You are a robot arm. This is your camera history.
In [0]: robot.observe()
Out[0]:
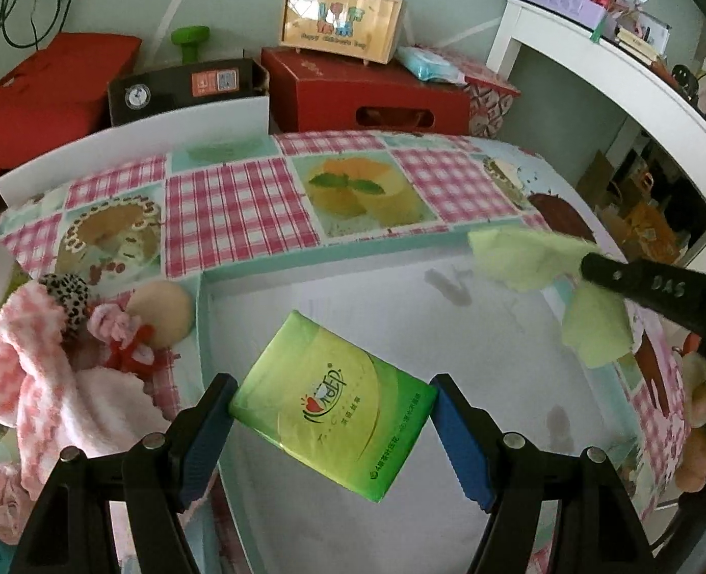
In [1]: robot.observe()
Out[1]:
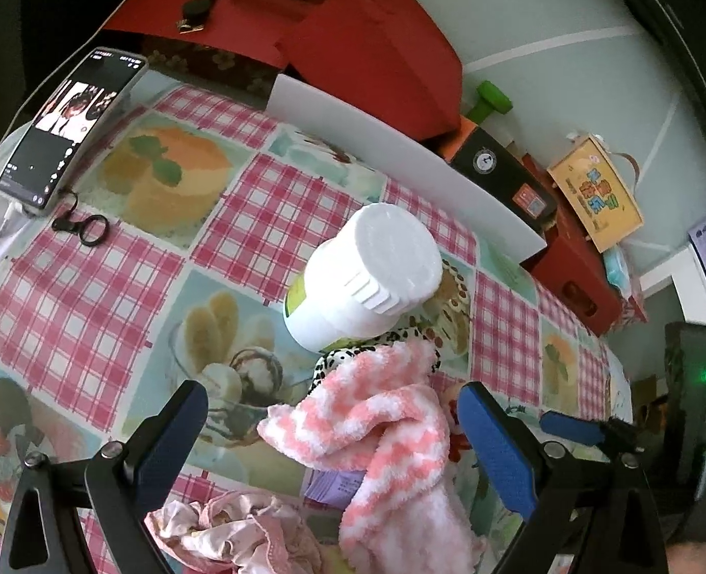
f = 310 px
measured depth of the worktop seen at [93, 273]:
14.9 cm
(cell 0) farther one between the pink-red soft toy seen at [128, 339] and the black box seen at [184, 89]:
the black box
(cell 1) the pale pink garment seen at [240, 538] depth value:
10.1 cm
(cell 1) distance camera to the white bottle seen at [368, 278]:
12.4 cm
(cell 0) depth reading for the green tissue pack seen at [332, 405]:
9.8 cm
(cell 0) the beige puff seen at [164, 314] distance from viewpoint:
17.1 cm
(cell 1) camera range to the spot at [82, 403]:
11.9 cm
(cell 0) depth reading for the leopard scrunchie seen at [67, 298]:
14.0 cm
